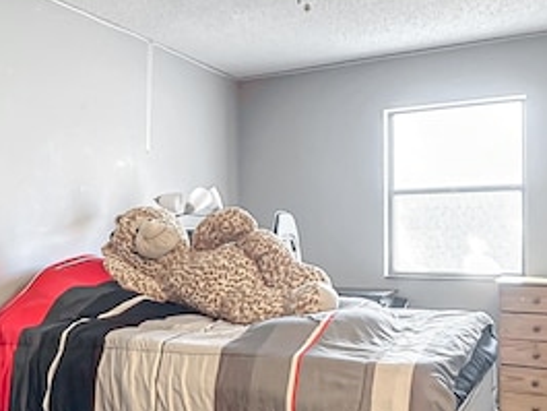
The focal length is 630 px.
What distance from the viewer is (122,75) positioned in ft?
12.6

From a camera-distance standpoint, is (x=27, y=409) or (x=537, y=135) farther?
(x=537, y=135)

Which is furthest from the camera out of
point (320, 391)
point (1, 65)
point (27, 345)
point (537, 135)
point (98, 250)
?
point (537, 135)

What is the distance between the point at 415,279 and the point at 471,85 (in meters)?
1.39

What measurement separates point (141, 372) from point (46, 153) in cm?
150

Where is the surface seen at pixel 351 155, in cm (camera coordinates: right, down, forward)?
(55, -37, 499)

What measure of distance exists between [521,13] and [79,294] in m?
2.97

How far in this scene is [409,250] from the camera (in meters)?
4.88

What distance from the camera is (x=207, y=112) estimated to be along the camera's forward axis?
4.87 meters

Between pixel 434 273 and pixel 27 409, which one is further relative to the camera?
pixel 434 273

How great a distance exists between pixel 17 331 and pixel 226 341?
0.93 meters

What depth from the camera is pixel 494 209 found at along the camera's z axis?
4655mm

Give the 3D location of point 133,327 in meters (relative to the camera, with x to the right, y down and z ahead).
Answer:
(-0.58, 0.50, 2.52)

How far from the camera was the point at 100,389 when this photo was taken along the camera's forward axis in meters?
2.23

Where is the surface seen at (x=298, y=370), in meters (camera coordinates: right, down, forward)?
(0.07, 0.53, 2.03)

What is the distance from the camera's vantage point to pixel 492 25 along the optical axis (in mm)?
4200

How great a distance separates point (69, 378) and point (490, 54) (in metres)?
3.57

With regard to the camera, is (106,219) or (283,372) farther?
(106,219)

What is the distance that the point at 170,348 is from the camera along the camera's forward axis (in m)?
2.21

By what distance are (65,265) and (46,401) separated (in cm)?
84

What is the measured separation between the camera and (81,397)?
88.5 inches

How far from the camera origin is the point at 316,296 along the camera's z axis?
2.74 m

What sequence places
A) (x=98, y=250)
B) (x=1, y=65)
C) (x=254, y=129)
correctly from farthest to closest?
(x=254, y=129) → (x=98, y=250) → (x=1, y=65)
